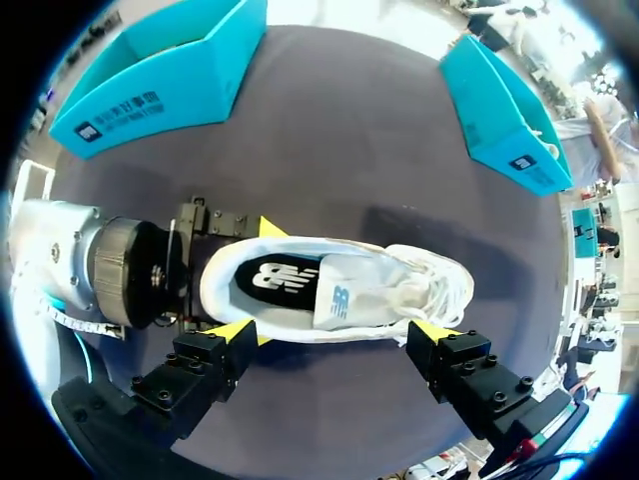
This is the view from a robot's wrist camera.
Prompt: What's the depth to the dark insole near (272, 276)? A rough figure will do.
Response: Approximately 19 cm.

Prompt: Estimate depth: the spot at (501, 183). A rough figure will do.
Response: Approximately 33 cm.

Prompt: What's farther from the viewpoint: the spot at (464, 258) or the spot at (217, 274)?
Response: The spot at (464, 258).

Prompt: whether the spot at (315, 157) is farther from the viewer than the spot at (447, 208)
True or false?
Response: False.

Prompt: Is the distance from the camera to the spot at (300, 206) smaller than the distance from the camera to the spot at (434, 351)? True or false?
Response: False.

Prompt: What's the distance between the spot at (300, 206) and the dark insole near (272, 276)? A rough figure will do.
Response: Approximately 9 cm.

